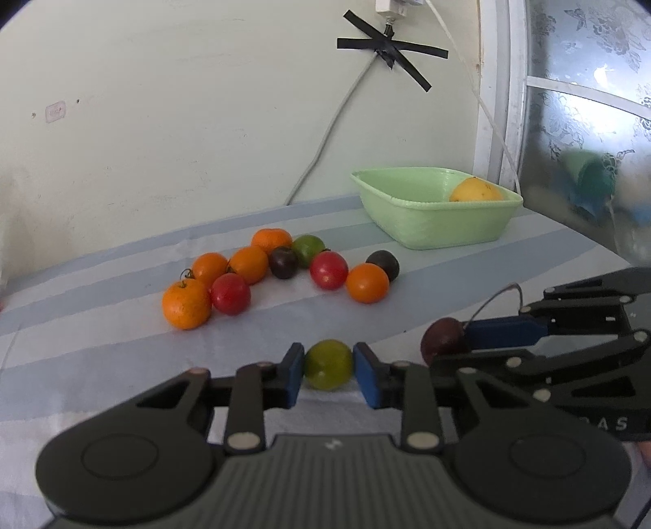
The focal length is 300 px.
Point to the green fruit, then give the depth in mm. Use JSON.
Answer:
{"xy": [328, 365], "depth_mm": 139}

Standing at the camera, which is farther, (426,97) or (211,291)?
(426,97)

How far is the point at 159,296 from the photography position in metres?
0.230

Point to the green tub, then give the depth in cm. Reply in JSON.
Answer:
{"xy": [438, 216], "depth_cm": 25.8}

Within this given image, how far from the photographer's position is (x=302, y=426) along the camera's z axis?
0.137m

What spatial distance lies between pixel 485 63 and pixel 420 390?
65.6 cm

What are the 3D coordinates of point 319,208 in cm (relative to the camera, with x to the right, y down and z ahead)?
(-2.0, -10.2, 41.8)

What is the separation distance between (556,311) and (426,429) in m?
0.123

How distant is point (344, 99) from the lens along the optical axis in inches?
15.70

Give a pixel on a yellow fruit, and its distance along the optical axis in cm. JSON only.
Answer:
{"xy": [474, 190], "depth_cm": 28.4}

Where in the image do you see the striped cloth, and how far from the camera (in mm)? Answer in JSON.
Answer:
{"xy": [102, 346], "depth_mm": 174}

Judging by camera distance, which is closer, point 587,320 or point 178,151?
point 587,320

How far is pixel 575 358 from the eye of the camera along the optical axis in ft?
0.289

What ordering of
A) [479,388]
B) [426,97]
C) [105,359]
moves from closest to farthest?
[479,388], [105,359], [426,97]

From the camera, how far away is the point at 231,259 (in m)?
0.234

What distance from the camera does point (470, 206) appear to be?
25.2cm

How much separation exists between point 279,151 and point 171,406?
0.397 meters

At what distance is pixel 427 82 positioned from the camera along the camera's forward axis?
43.4 cm

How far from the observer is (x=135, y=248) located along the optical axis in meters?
0.332

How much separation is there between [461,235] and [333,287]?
0.148 m

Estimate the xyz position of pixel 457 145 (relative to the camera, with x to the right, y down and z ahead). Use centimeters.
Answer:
(24.9, -27.4, 53.4)
